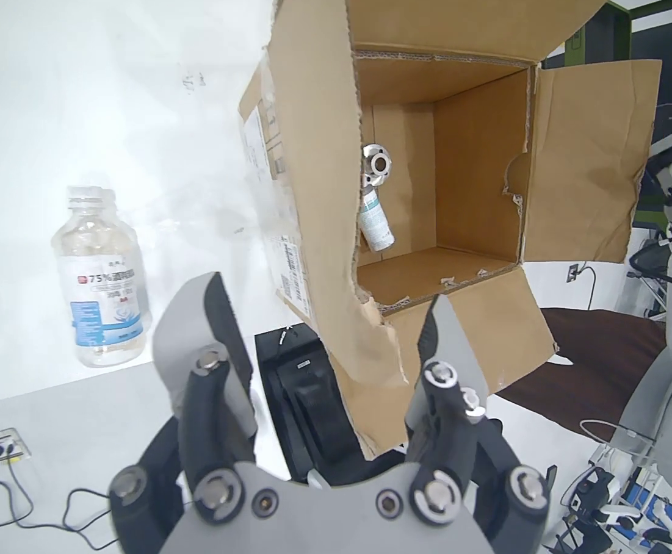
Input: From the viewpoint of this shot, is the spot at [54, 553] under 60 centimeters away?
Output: No.
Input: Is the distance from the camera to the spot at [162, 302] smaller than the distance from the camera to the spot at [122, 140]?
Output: No.
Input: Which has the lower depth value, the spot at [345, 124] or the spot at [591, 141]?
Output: The spot at [345, 124].
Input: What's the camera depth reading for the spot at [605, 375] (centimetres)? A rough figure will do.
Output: 73 centimeters.
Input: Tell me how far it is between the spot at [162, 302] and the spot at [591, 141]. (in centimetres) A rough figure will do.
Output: 54 centimeters.
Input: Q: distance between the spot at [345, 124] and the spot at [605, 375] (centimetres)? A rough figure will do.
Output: 98 centimeters.
